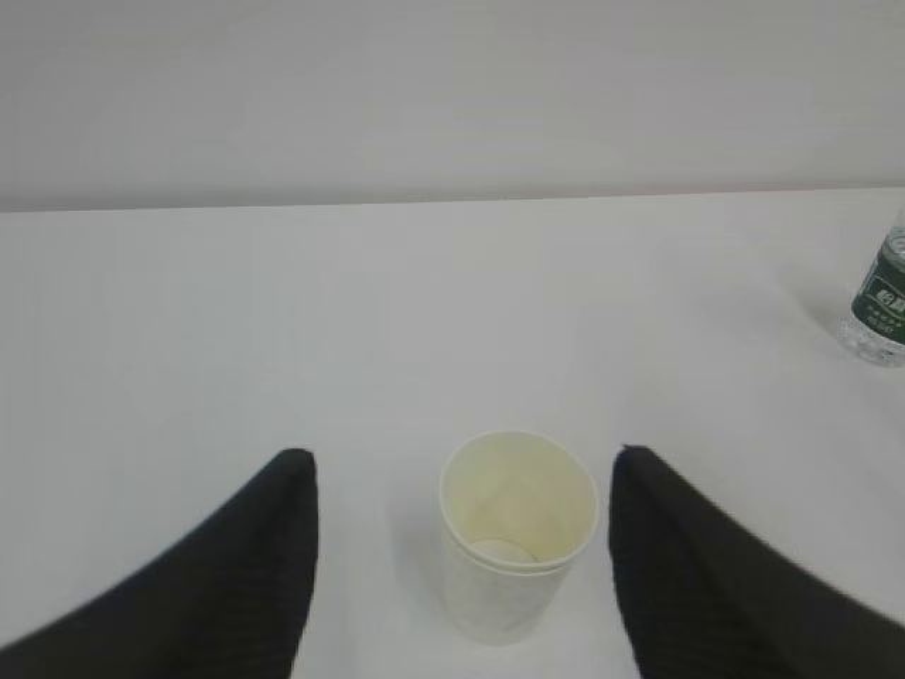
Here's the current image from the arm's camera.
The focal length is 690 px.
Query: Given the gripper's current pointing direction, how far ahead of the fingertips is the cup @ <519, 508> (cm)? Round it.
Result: 20
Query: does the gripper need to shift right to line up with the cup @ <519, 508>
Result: Yes.
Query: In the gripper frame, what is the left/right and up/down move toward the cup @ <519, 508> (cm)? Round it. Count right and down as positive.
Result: (3, 15)
